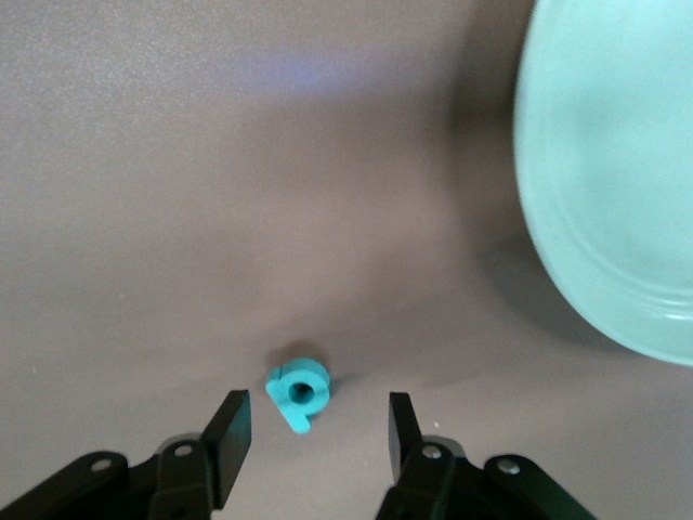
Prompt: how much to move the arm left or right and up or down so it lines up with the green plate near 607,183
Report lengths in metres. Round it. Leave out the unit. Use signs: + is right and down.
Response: (0.10, -0.09)

